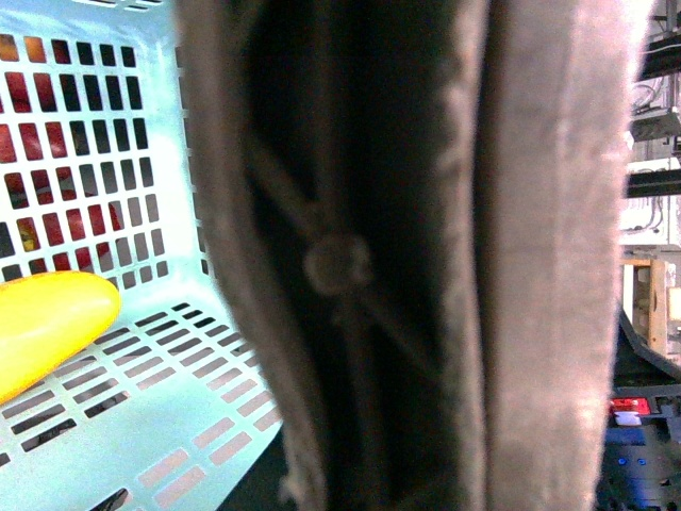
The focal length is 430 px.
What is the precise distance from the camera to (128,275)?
0.326 meters

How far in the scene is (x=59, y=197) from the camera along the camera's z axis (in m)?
0.275

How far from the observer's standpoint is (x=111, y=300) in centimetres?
26.2

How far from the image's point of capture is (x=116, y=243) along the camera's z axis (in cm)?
31.4

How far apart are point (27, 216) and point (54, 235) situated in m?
0.019

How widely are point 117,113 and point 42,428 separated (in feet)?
0.672

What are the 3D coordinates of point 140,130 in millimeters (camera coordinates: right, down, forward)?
(-146, -96, 310)

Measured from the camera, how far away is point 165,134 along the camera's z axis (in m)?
0.316

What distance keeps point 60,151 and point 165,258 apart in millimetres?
107

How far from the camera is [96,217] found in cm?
29.8

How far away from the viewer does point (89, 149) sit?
285 mm

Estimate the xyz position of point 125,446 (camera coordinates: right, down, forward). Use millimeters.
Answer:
(-114, 98, 223)

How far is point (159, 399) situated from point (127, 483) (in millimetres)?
57

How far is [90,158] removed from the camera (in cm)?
28.6

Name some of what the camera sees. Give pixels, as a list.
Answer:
- yellow mango [48, 325]

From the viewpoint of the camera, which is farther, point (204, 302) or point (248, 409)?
point (204, 302)
